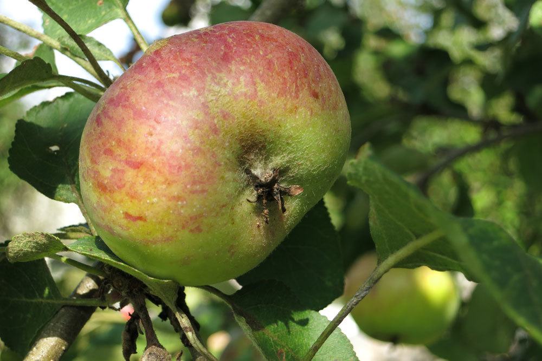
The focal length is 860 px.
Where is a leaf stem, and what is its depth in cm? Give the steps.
Pixel: (79, 265)
Edges: (49, 255), (106, 276)
Size in pixels = √((106 − 49)² + (276 − 255)²) = 61 px
Actual size ≈ 1.9 cm
Distance = focal length × actual size / size in pixels = 860 × 1.9 / 61 = 26.8 cm
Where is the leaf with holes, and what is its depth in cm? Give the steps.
Pixel: (51, 146)
Edges: (42, 192), (61, 97)
Size in pixels = √((61 − 42)² + (192 − 97)²) = 97 px
Actual size ≈ 3.4 cm
Distance = focal length × actual size / size in pixels = 860 × 3.4 / 97 = 30.1 cm
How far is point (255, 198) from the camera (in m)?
0.245
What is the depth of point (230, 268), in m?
0.246
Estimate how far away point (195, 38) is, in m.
0.243
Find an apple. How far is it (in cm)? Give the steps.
Pixel: (211, 149)
Edges: (107, 242), (320, 56)
Size in pixels = √((320 − 107)² + (242 − 56)²) = 283 px
Actual size ≈ 7.8 cm
Distance = focal length × actual size / size in pixels = 860 × 7.8 / 283 = 23.7 cm
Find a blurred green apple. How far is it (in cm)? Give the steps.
Pixel: (404, 302)
Edges: (345, 291), (457, 312)
Size in pixels = √((457 − 345)² + (312 − 291)²) = 114 px
Actual size ≈ 5.9 cm
Distance = focal length × actual size / size in pixels = 860 × 5.9 / 114 = 44.5 cm
